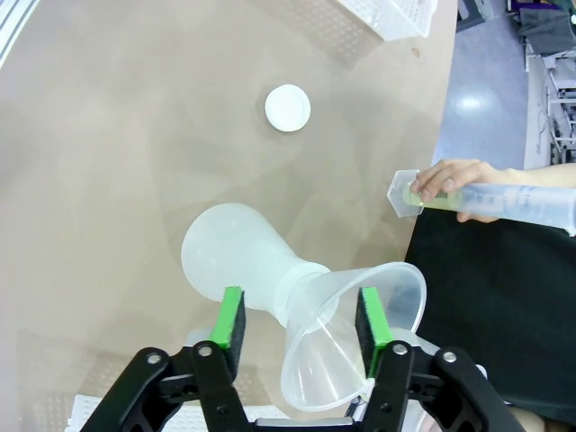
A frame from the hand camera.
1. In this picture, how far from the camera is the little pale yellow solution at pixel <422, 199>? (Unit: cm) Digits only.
39.7
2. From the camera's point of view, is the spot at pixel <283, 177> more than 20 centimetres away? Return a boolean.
true
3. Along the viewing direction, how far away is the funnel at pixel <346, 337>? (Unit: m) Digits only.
0.191
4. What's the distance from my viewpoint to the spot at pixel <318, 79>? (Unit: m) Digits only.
0.380
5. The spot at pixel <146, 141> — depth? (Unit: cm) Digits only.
29.1
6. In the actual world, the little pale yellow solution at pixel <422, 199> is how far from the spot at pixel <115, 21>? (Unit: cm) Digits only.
41.5
